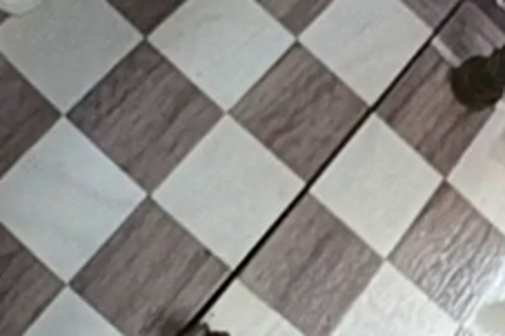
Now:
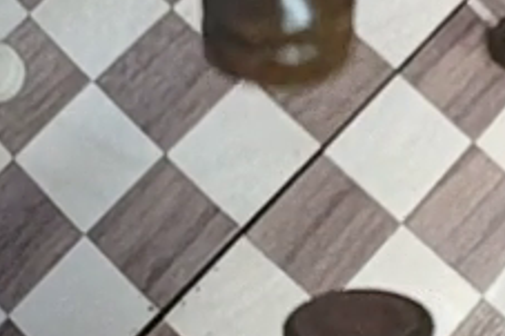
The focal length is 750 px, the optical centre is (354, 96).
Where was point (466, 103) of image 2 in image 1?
[436, 141]
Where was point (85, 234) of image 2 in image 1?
[68, 284]
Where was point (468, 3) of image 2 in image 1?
[432, 43]
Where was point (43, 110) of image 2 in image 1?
[9, 146]
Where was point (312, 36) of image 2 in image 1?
moved
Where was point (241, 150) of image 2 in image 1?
[227, 190]
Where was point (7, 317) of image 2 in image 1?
out of view
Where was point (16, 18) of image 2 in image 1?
out of view
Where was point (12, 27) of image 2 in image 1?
out of view
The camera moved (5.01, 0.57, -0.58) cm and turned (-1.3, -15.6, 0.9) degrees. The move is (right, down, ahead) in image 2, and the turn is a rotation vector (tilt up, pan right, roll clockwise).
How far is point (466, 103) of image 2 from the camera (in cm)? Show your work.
Same point in image 1: (436, 141)
Lens distortion: small
Without the rotation = (436, 141) rotated by (1.3, 15.6, -0.9) degrees = (655, 123)
Shift in x = 655 - 466 = 189 px
Pixels from centre = 655 - 354 = 301 px
Depth = (focal length · move right - pixels from centre · move ahead) / shift = (750 · 5.01 - 301 · (-0.58)) / 189 = (3757.5 - (-174.58)) / 189 = 3932.08 / 189 = 20.8 cm
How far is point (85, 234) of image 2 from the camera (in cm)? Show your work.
Same point in image 1: (68, 284)
Lens distortion: too large to triangulate
Depth by eye ≈ 18.6 cm
